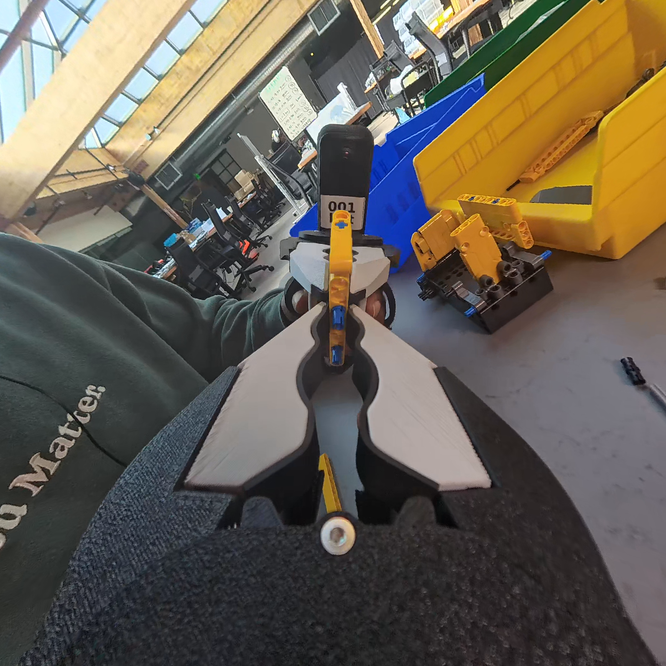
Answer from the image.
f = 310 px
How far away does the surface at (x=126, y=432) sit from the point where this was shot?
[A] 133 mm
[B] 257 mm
[B]

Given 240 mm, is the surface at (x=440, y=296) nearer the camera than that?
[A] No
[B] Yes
[A]

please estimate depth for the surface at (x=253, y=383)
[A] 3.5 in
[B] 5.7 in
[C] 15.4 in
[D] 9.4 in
[A]

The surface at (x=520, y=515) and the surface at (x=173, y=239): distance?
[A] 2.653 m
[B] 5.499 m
[B]

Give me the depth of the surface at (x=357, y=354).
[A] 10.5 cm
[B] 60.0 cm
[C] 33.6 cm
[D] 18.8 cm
[A]

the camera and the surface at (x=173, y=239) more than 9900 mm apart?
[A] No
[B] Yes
[A]

